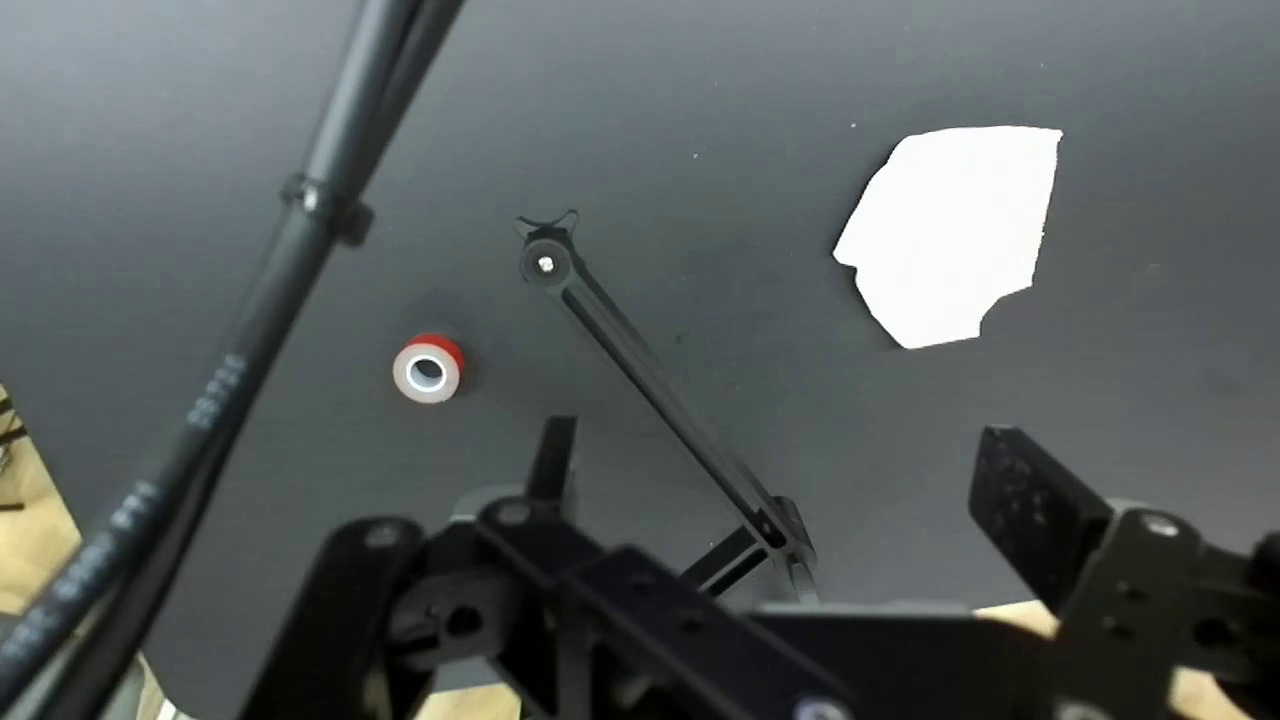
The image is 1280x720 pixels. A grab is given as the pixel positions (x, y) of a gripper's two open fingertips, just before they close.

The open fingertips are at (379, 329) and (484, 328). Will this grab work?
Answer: No

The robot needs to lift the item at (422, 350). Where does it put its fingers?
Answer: [[390, 344], [472, 386]]

